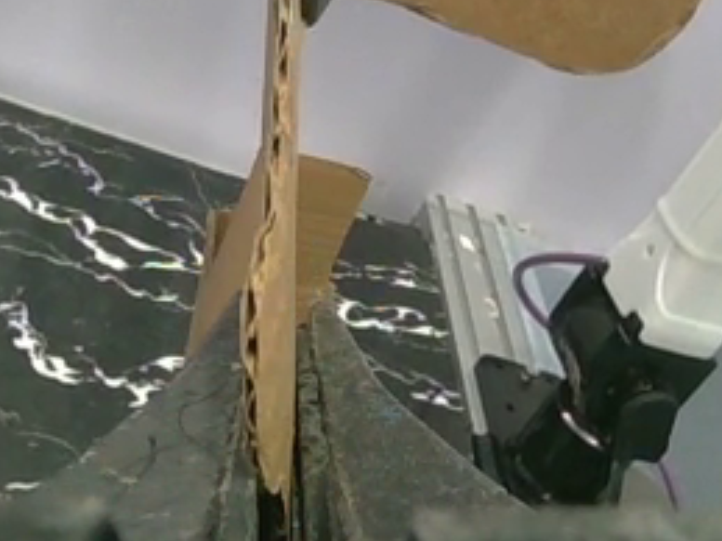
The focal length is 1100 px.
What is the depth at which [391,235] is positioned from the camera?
0.849m

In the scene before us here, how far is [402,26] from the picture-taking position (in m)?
0.813

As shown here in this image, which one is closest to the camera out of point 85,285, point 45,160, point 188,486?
point 188,486

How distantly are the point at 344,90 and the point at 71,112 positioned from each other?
0.209 meters

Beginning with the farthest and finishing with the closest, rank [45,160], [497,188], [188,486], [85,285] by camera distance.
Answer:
[497,188]
[45,160]
[85,285]
[188,486]

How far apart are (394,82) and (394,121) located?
36 millimetres

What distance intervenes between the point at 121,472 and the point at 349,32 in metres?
0.751

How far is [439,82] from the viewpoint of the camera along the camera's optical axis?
2.782 feet

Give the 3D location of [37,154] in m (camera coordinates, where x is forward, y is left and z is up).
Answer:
(0.732, 0.221, 0.079)

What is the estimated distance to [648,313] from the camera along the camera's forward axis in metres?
0.587

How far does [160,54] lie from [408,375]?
0.296 metres

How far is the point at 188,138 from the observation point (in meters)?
0.820

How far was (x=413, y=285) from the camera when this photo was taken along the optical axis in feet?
2.659

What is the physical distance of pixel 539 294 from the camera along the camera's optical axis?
87.3 cm

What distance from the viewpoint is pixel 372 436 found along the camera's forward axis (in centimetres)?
9.5

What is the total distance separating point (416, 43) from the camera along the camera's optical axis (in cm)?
82.4

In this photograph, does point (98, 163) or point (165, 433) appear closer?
point (165, 433)

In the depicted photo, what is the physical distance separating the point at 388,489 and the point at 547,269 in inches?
33.06

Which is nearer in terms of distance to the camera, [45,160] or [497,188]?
[45,160]

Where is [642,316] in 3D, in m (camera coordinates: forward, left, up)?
(0.589, -0.148, -0.023)

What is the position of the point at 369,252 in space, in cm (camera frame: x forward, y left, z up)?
(81.7, -0.5, 1.5)

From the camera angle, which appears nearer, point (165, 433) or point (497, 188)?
point (165, 433)

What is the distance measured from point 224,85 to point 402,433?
739 mm
